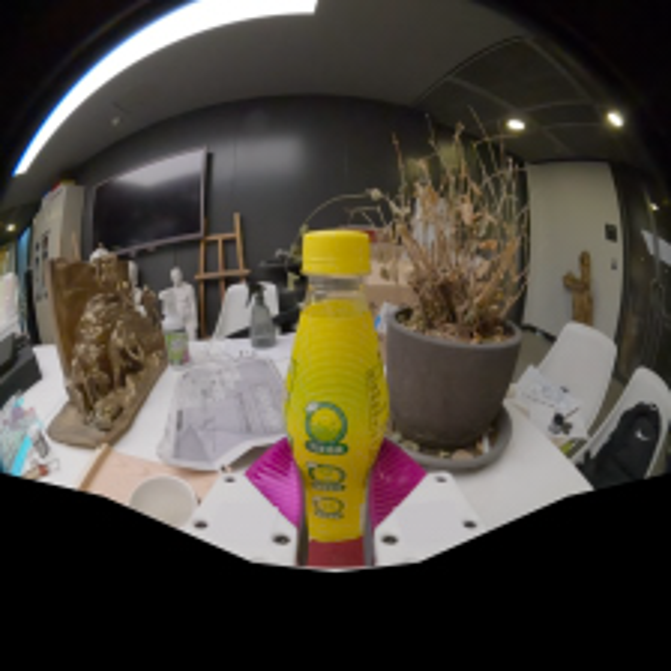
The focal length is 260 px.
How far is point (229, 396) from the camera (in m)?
0.522
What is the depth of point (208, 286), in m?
2.205
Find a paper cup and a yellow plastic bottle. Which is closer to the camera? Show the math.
Paper cup: at (169, 498), depth ≈ 19.5 cm
Yellow plastic bottle: at (336, 411), depth ≈ 10.0 cm
Compare the depths: 10.0 < 19.5
Answer: yellow plastic bottle
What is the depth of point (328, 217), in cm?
219.6
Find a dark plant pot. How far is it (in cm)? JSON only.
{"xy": [444, 393], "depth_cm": 32.0}
